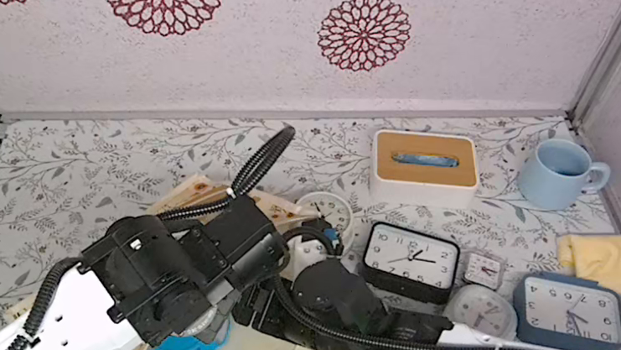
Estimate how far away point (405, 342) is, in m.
0.599
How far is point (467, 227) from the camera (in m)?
1.070
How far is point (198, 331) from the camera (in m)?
0.518
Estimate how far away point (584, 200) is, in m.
1.106
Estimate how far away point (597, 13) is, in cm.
110.5
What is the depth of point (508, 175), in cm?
114.4
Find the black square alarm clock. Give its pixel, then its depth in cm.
(413, 263), 99.7 cm
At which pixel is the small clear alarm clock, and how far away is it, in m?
(483, 269), 0.991 m
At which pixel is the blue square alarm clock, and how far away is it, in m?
(585, 317), 0.931 m
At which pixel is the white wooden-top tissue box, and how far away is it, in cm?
(410, 169), 110.2 cm
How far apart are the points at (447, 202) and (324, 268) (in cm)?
54.6
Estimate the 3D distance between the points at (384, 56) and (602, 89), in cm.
42.4
